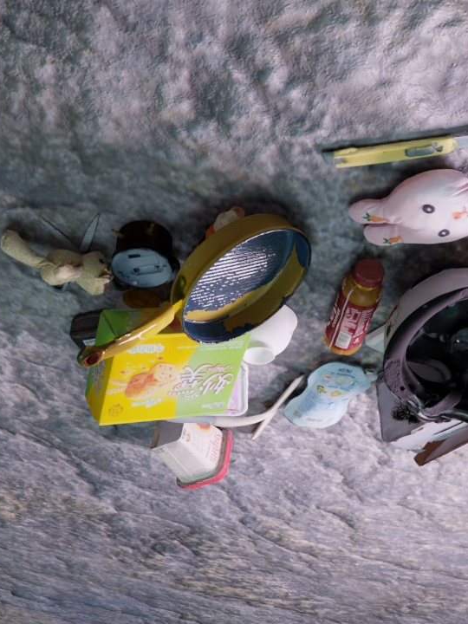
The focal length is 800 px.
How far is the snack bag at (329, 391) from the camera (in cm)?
135.3
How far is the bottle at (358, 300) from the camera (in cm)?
112.6
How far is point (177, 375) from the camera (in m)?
1.099
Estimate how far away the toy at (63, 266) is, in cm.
106.5
